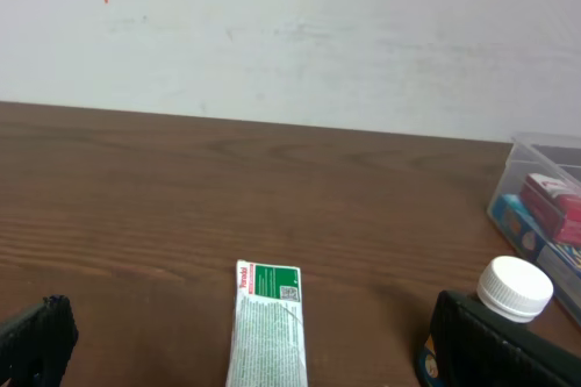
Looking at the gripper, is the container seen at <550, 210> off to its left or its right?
right
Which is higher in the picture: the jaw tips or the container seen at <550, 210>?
the container seen at <550, 210>
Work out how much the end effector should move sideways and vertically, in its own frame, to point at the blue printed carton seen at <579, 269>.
right 277 millimetres, down 131 millimetres
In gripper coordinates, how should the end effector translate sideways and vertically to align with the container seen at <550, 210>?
right 285 millimetres, down 108 millimetres
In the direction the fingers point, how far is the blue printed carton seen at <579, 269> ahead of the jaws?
around 175 millimetres
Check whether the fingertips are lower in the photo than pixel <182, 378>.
no
